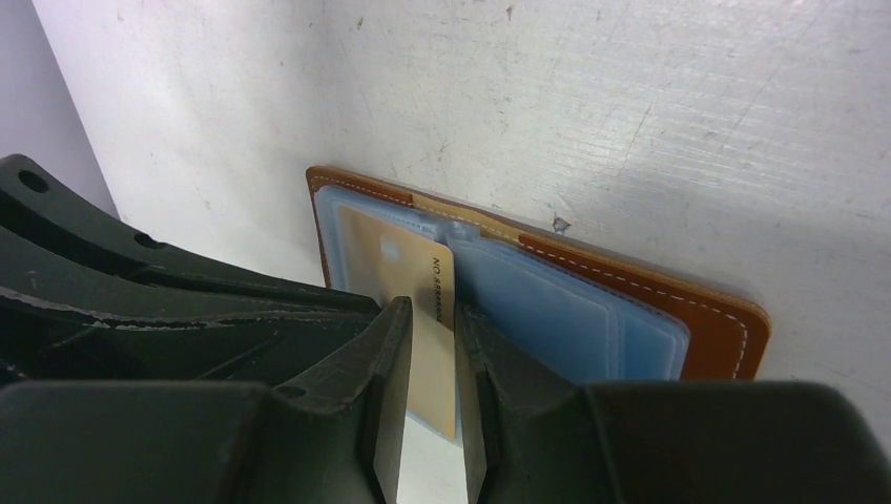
Query: If a flashlight at the tan-gold credit card at pixel <400, 265> were aimed straight at the wallet at pixel <614, 320>, which way across the photo would its beam point, left or right?
Result: right
Query: If the arm is centered on the wallet at pixel <614, 320> and needs to be centered on the tan-gold credit card at pixel <400, 265>, does it move right or left in the camera view?
Result: left
Query: In a camera coordinate system whose z axis points into the scene, would the wallet at pixel <614, 320> sit at a lower z than the tan-gold credit card at pixel <400, 265>?
Result: yes
